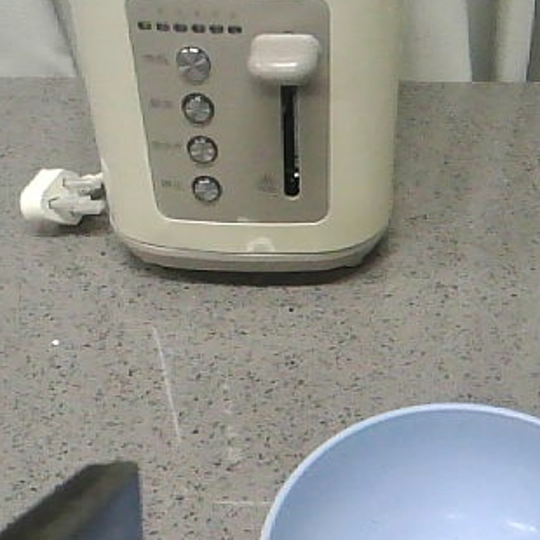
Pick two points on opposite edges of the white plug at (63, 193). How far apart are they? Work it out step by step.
True span ≈ 3.0 cm
Edges: (60, 224), (67, 170)
Span in pixels = sqrt((67 - 60)^2 + (224 - 170)^2) = 54 px
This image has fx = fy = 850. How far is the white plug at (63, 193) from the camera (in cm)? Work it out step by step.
Depth = focal length * true span / span in pixels = 850 * 3.0 / 54 = 47.2 cm
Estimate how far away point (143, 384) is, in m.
0.396
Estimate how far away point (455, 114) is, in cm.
60.7
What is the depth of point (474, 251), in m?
0.478
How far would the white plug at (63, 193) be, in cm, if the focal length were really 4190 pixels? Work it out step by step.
Depth = focal length * true span / span in pixels = 4190 * 3.0 / 54 = 232.8 cm
